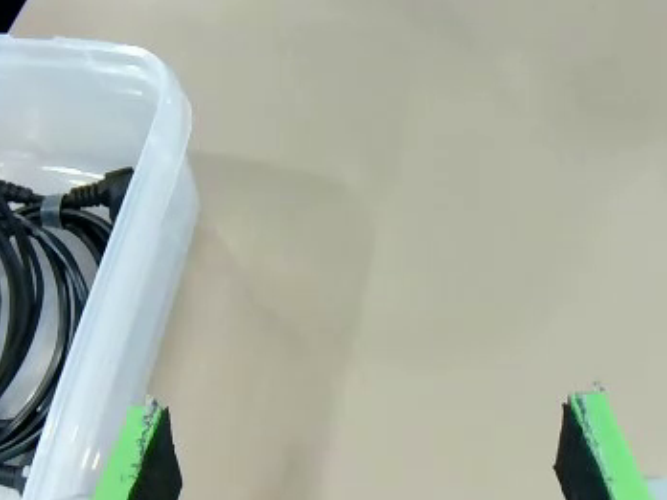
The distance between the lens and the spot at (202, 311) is 39.9 cm.
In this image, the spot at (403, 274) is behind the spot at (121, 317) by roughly 9.3 cm.
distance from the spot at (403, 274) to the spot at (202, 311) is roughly 11.8 cm
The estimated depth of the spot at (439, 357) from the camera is 37.3 cm.
